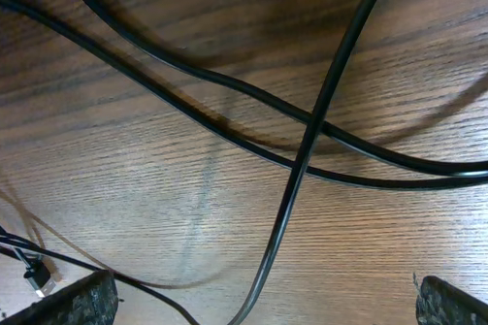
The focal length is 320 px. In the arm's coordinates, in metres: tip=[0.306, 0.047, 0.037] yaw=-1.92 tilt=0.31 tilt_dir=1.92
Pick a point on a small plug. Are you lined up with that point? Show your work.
Small plug: at (36, 276)
Spot straight below the gripper: (295, 200)
Offset right in the image: about -0.188 m
Offset up in the image: about -0.113 m
Image right, in the arm's axes = (cos(yaw), sin(yaw)) = (cos(-1.92), sin(-1.92)) = (-0.342, -0.940)
Image up, in the arm's axes = (-sin(yaw), cos(yaw)) = (0.940, -0.342)
Move = offset right * image right + offset up * image up = -0.188 * (-0.342, -0.940) + (-0.113) * (0.940, -0.342) = (-0.042, 0.215) m
Goal = tip + move = (0.306, 0.047) + (-0.042, 0.215) = (0.264, 0.262) m
Distance to move = sqrt((-0.042)^2 + 0.215^2) = 0.219 m
Lined up (within 0.02 m)? 0.219 >= 0.02, so no
